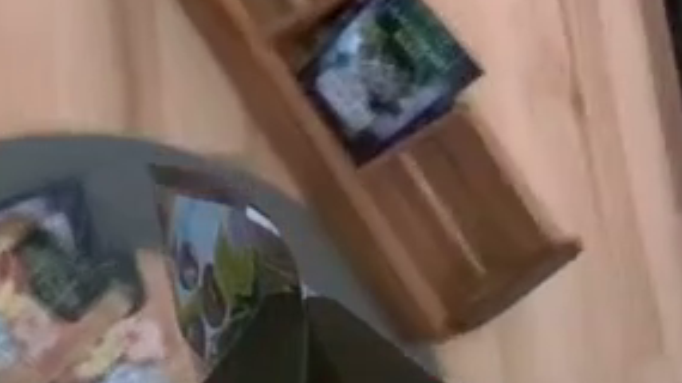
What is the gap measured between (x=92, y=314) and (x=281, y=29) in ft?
0.501

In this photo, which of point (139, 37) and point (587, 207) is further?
point (587, 207)

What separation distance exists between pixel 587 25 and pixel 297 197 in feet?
0.654

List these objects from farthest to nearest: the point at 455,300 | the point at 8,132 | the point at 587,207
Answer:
the point at 587,207
the point at 455,300
the point at 8,132

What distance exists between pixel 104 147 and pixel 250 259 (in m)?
0.263

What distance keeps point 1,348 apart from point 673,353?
34.0cm

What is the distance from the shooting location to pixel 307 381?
0.081m

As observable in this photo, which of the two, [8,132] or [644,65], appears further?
[644,65]

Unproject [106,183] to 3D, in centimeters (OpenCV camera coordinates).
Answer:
(-11.4, -0.4, 36.3)

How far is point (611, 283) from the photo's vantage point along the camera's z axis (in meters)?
0.433

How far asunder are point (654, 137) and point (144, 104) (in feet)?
0.925

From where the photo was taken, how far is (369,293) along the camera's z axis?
0.391m

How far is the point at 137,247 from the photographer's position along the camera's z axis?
1.184ft

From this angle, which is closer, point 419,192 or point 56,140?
point 56,140

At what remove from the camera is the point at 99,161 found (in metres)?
0.365

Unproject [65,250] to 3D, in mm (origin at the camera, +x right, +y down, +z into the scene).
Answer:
(-116, 24, 312)

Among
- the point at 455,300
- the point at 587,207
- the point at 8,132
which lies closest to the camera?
the point at 8,132

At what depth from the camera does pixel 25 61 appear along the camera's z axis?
36.5cm

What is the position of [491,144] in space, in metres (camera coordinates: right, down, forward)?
(0.068, -0.022, 0.374)

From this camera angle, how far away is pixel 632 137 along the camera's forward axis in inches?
17.95

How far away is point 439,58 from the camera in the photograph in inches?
14.47

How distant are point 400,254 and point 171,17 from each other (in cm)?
16.8

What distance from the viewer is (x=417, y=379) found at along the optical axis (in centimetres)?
8.0
